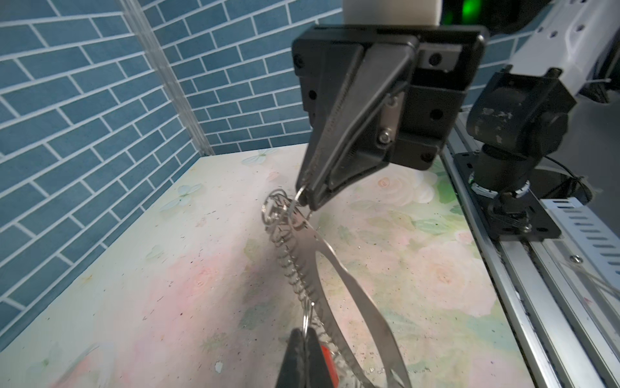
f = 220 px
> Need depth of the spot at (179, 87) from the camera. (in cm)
66.6 cm
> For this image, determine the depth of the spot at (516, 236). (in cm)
27.6 cm
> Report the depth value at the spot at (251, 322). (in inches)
11.0 in
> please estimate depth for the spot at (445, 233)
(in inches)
12.2 in
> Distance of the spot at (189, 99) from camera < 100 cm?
Yes
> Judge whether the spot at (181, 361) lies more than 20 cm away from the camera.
Yes
